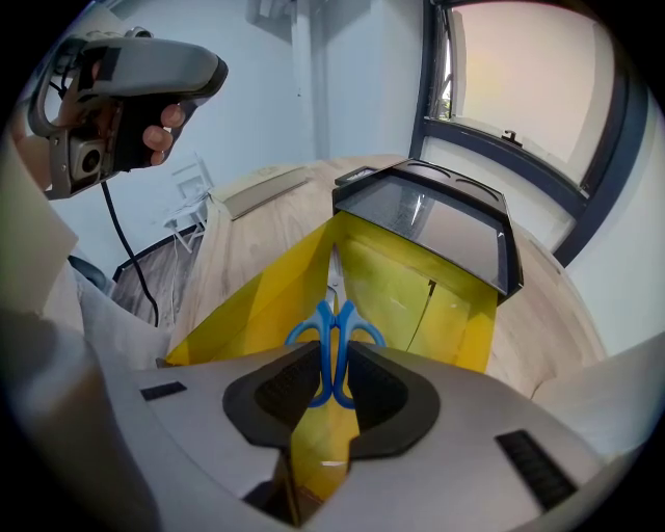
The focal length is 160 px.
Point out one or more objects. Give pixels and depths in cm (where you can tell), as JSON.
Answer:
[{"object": "black lid", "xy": [442, 224], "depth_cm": 15.7}, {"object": "blue-handled scissors", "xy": [334, 326]}]

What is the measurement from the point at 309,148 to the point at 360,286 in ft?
4.537

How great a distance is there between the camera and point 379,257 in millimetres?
196

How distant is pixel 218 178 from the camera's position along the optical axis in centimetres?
119.6

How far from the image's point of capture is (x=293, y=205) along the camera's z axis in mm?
306

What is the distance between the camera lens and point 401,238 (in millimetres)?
160

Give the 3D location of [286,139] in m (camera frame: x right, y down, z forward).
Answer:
(-0.443, -1.154, 1.178)

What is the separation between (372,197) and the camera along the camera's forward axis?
0.190 meters

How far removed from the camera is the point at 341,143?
3.378 ft

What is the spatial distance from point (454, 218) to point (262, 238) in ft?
0.917

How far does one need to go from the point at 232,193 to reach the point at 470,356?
425mm

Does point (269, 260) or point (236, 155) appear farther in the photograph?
point (236, 155)

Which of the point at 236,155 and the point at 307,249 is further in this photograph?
the point at 236,155

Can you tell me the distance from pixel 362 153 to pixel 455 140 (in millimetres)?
546

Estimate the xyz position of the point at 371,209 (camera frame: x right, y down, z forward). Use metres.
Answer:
(0.043, -0.065, 0.174)

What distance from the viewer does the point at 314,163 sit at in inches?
19.81

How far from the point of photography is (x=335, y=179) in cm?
39.1

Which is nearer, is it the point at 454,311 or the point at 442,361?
the point at 442,361
